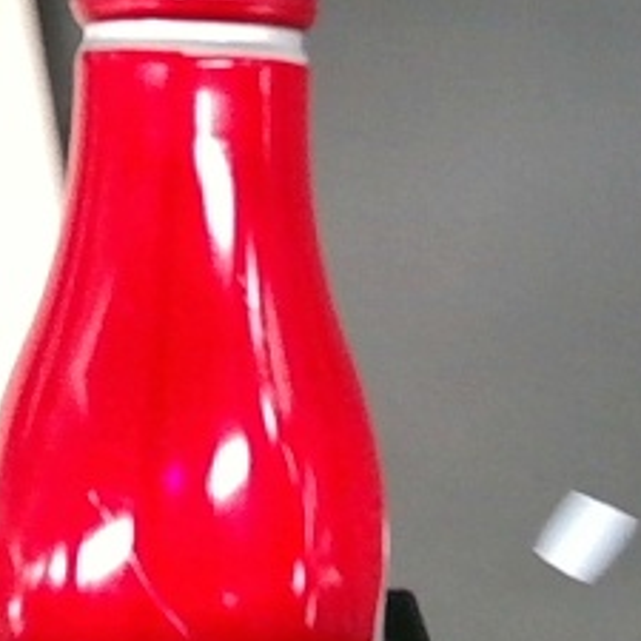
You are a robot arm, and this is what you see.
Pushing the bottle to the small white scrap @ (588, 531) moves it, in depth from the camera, farther
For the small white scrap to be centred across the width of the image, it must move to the left.
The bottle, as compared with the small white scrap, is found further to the left in the image.
